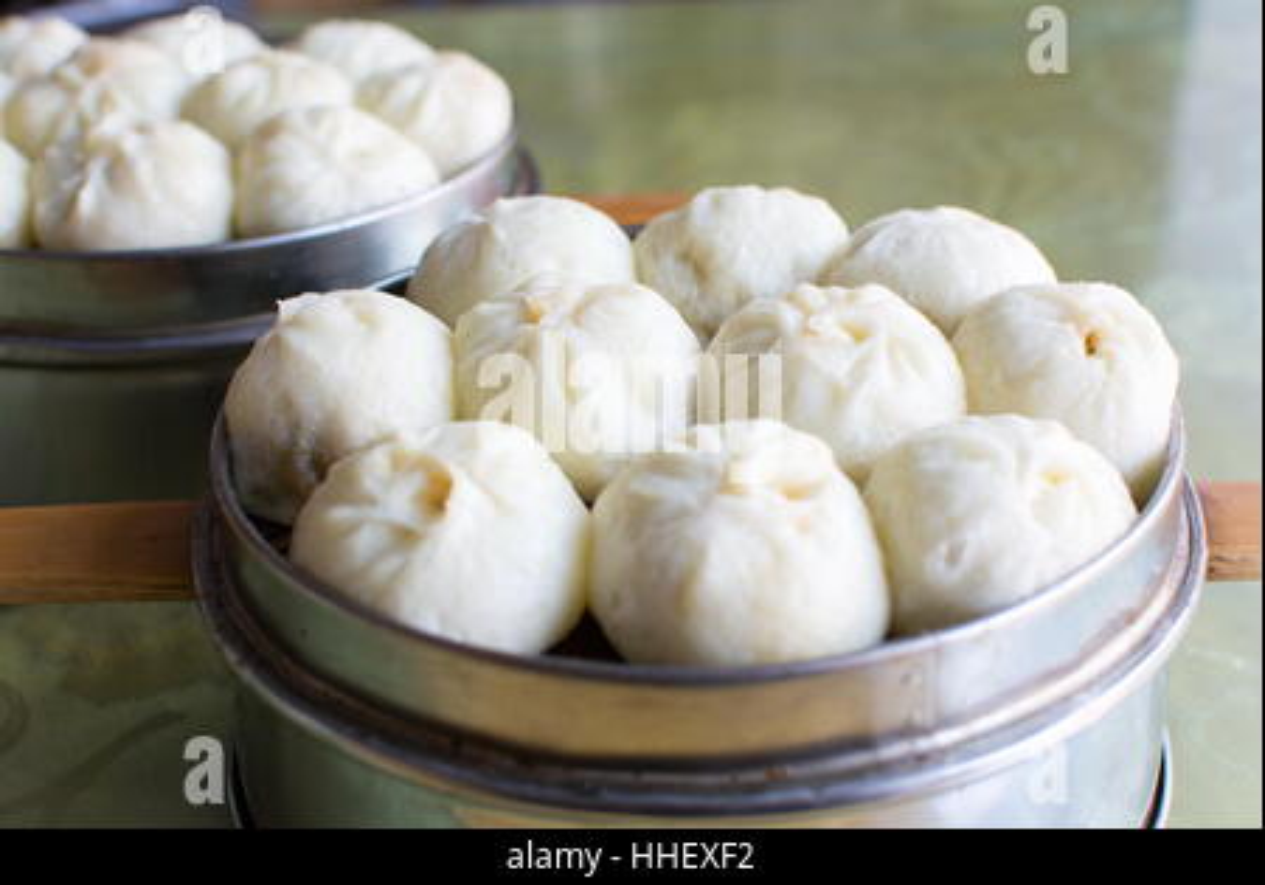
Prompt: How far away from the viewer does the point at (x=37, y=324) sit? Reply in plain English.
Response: From the lens, the point at (x=37, y=324) is about 63.6 centimeters away.

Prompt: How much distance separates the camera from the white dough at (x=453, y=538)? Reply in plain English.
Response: The white dough at (x=453, y=538) appears at a camera distance of 46.8 centimeters.

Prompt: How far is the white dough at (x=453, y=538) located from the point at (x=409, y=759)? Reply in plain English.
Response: The distance from the white dough at (x=453, y=538) to the point at (x=409, y=759) is 4.9 centimeters.

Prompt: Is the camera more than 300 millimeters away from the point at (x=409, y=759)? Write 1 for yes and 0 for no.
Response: 1

